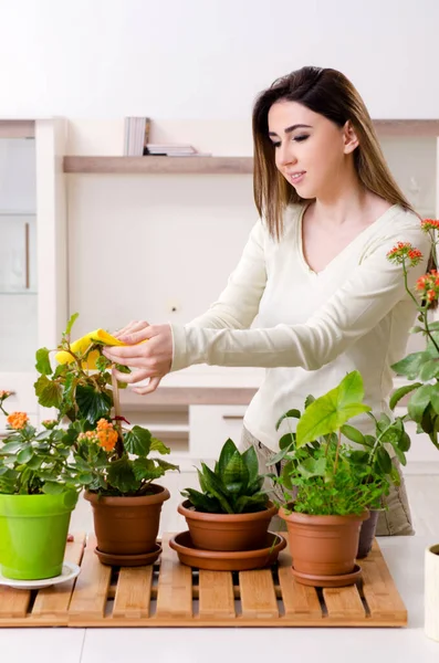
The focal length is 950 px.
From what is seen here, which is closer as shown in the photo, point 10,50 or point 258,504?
point 258,504

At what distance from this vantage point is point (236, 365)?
5.32ft

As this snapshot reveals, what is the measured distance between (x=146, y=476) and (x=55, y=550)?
176mm

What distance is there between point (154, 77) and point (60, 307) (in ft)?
4.18

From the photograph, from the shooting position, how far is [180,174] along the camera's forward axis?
4.70m

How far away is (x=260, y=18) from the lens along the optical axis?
4.84 metres

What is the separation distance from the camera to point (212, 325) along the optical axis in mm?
1983

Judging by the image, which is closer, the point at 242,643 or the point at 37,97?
the point at 242,643

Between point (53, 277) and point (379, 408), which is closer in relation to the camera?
point (379, 408)

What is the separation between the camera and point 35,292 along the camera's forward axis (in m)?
4.66

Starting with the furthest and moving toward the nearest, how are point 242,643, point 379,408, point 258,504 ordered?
point 379,408
point 258,504
point 242,643

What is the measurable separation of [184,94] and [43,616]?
3.96 metres

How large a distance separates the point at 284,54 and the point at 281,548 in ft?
12.6

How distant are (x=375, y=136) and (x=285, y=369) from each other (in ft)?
1.66

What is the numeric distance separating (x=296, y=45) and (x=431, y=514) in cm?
245

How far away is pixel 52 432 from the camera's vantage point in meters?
1.35

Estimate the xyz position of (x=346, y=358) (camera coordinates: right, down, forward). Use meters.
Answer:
(0.25, 0.05, 1.86)

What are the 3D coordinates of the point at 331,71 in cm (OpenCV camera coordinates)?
(22, -51, 186)

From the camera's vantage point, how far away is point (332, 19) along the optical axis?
4.82 m

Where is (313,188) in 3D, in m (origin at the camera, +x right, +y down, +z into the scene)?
(0.19, -0.29, 1.91)

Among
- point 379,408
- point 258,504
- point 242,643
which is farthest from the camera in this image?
point 379,408

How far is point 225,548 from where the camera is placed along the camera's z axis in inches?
55.3

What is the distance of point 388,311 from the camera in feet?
5.99
